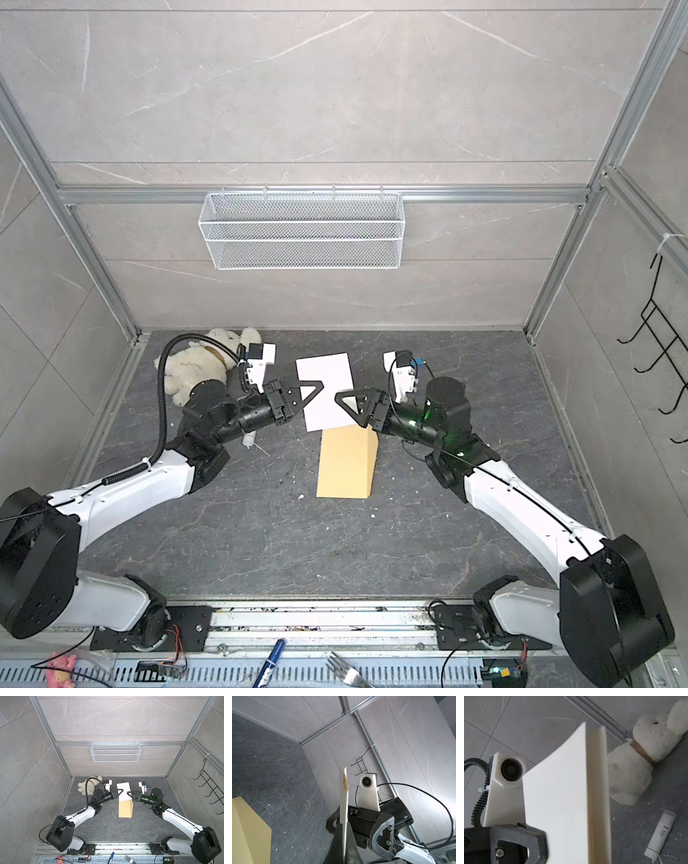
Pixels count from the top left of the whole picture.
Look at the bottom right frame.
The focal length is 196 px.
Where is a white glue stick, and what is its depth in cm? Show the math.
Location: (660, 834)
Opposite edges: (649, 858), (671, 811)
Span in pixels = √((671 - 649)² + (858 - 811)²) = 52 px
Real span ≈ 9.8 cm
Depth = focal length × real span / span in pixels = 196 × 9.8 / 52 = 36.9 cm
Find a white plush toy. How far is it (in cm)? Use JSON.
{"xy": [652, 754], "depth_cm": 47.6}
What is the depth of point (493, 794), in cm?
19.5
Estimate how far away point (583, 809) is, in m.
0.083
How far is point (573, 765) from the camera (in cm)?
8.8
